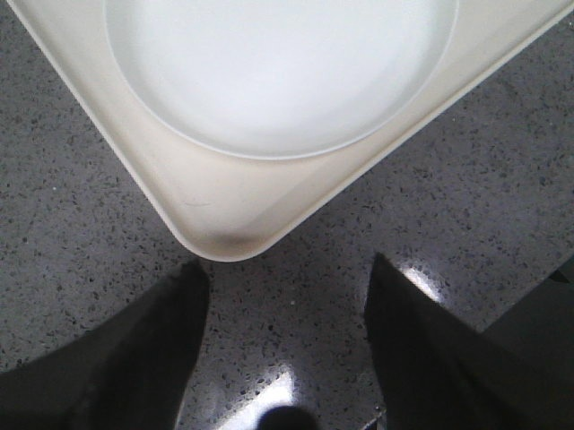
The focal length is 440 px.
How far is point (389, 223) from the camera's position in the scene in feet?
0.730

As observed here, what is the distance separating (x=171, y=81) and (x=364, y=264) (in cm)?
14.4

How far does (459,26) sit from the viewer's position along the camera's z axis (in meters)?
0.240

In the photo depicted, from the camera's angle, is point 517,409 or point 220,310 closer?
point 517,409

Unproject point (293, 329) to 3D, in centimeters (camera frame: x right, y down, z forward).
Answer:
(0.3, 6.6, 21.6)

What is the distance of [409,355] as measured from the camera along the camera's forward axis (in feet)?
0.309

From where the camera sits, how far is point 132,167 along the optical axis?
231 mm

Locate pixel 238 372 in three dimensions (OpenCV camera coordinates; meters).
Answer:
(-0.024, 0.086, 0.214)

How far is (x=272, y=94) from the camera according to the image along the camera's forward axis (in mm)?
240

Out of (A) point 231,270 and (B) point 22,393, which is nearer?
(B) point 22,393

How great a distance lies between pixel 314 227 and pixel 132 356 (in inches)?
5.96

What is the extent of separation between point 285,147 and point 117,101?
100 mm

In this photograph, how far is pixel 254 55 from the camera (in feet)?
0.807

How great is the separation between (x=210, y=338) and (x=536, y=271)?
161 millimetres

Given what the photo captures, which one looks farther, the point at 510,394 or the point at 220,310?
the point at 220,310

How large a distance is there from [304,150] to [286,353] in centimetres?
10.1

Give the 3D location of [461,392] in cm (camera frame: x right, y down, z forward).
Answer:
(2.8, 3.2, 7.3)

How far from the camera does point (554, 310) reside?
20.7cm

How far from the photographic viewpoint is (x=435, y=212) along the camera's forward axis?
0.221m

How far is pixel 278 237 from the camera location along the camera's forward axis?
21.9 centimetres

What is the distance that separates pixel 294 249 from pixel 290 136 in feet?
0.195
